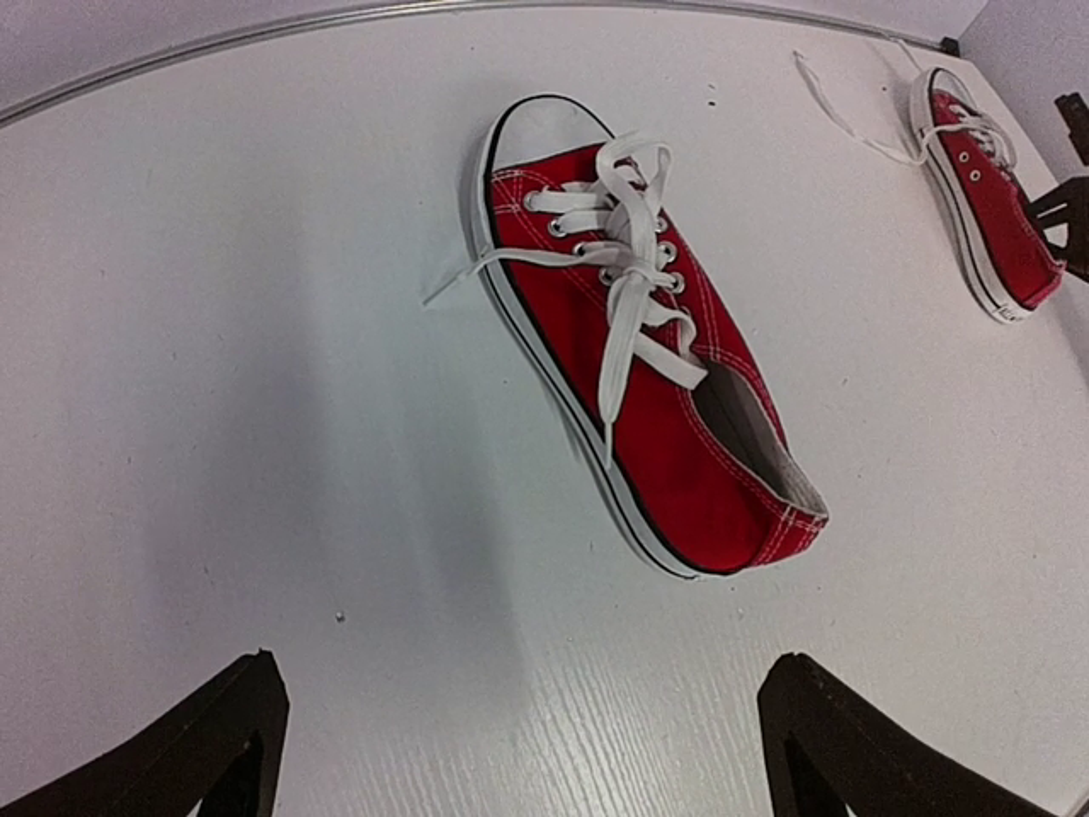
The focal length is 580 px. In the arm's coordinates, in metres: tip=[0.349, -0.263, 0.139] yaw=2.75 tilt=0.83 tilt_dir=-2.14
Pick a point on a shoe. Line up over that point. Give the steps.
Shoe: at (644, 324)
Where the gripper would land: (470, 646)
Gap right in the picture ≈ 0.059 m
Gap up in the picture ≈ 0.120 m
Picture right, in the arm's axes = (cos(yaw), sin(yaw)) = (cos(2.75), sin(2.75)) = (-0.924, 0.382)
Picture up, in the arm's axes = (-sin(yaw), cos(yaw)) = (-0.382, -0.924)
Move = gap right × picture right + gap up × picture up = 0.059 × (-0.924, 0.382) + 0.120 × (-0.382, -0.924) = (-0.100, -0.088) m
New position = tip + move = (0.349, -0.263) + (-0.100, -0.088) = (0.249, -0.351) m
Length of the move = √((-0.100)² + (-0.088)²) = 0.133 m
Lined up already (within 0.02 m)? 0.133 ≥ 0.02, so no
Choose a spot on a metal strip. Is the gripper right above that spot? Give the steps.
Metal strip: at (315, 21)
Where the gripper would land: (470, 646)
Gap right in the picture ≈ -0.132 m
Gap up in the picture ≈ 0.393 m
Picture right, in the arm's axes = (cos(yaw), sin(yaw)) = (cos(2.75), sin(2.75)) = (-0.924, 0.382)
Picture up, in the arm's axes = (-sin(yaw), cos(yaw)) = (-0.382, -0.924)
Move = gap right × picture right + gap up × picture up = -0.132 × (-0.924, 0.382) + 0.393 × (-0.382, -0.924) = (-0.028, -0.414) m
New position = tip + move = (0.349, -0.263) + (-0.028, -0.414) = (0.321, -0.677) m
Length of the move = √((-0.028)² + (-0.414)²) = 0.415 m
Lined up (within 0.02 m)? 0.415 ≥ 0.02, so no
